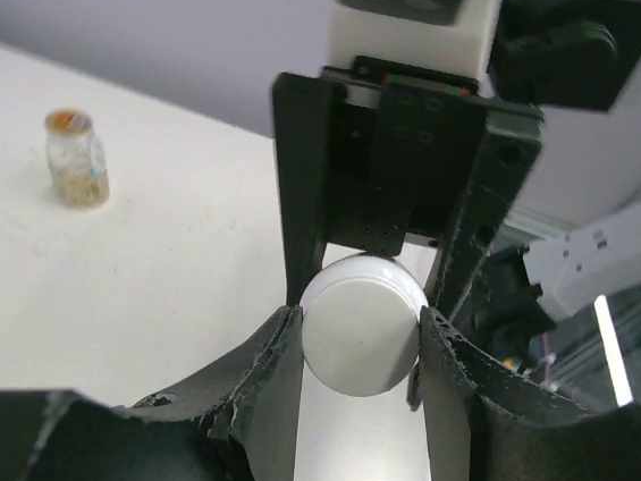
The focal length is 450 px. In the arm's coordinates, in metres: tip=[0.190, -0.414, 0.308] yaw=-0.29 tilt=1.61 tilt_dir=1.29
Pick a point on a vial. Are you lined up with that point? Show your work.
Vial: pixel (74, 149)
Spot straight below the gripper: (363, 318)
Gap right in the picture ≈ -0.242 m
Gap up in the picture ≈ 0.275 m
Picture right, in the arm's axes = (cos(yaw), sin(yaw)) = (cos(-0.29), sin(-0.29)) = (0.958, -0.286)
Picture up, in the arm's axes = (-sin(yaw), cos(yaw)) = (0.286, 0.958)
Move = gap right × picture right + gap up × picture up = -0.242 × (0.958, -0.286) + 0.275 × (0.286, 0.958) = (-0.153, 0.333) m
Target = tip + move = (0.190, -0.414) + (-0.153, 0.333) = (0.037, -0.081) m
Distance to move = √((-0.153)² + 0.333²) = 0.366 m
Lined up (within 0.02 m)? 0.366 ≥ 0.02, so no
